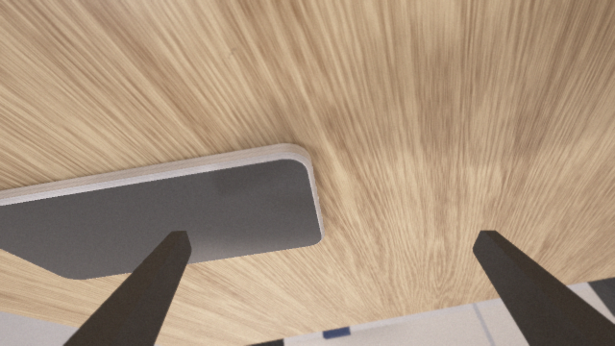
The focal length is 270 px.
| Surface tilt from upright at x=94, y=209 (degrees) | 90 |
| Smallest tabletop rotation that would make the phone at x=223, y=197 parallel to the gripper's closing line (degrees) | 9 |
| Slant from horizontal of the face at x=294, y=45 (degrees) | 0 |
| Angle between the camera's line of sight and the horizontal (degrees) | 42 |
